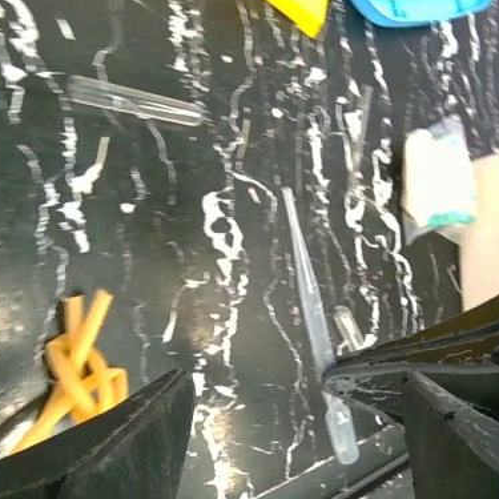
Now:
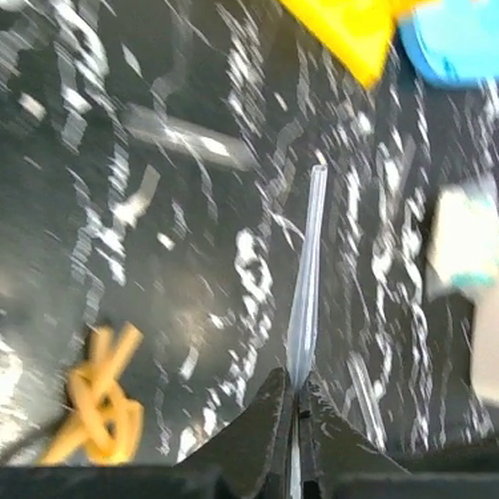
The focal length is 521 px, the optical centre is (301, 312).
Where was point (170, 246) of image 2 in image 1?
[130, 210]
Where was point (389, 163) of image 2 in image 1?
[349, 115]
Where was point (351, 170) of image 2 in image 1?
[311, 124]
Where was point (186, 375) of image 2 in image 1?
[168, 340]
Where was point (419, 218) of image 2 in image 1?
[387, 165]
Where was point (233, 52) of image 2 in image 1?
[171, 15]
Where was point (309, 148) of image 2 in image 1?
[265, 106]
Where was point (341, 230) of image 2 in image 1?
[310, 186]
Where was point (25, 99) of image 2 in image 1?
out of view
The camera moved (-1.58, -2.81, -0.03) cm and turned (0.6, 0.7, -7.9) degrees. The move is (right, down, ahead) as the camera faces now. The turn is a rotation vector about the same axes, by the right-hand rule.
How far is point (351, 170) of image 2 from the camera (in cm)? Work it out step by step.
Same point in image 1: (311, 124)
Lens distortion: small
Without the rotation = (311, 124) rotated by (-0.6, -0.7, 7.9) degrees = (330, 133)
Disparity in y = 133 − 170 = -37 px
Pixels from centre = 133 − 312 = -179 px
Depth = (focal length × move down − pixels from centre × move ahead) ÷ disparity = (521 × (-2.81) − (-179) × (-0.03)) ÷ (-37) = (-1464.01 − 5.37) ÷ (-37) = -1469.38 ÷ (-37) = 39.7 cm
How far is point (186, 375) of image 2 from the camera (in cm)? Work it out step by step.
Same point in image 1: (168, 340)
Lens distortion: small
Without the rotation = (168, 340) rotated by (-0.6, -0.7, 7.9) degrees = (158, 326)
Disparity in y = 326 − 375 = -49 px
Pixels from centre = 326 − 312 = 14 px
Depth = (focal length × move down − pixels from centre × move ahead) ÷ disparity = (521 × (-2.81) − 14 × (-0.03)) ÷ (-49) = (-1464.01 − (-0.42)) ÷ (-49) = -1463.59 ÷ (-49) = 29.9 cm
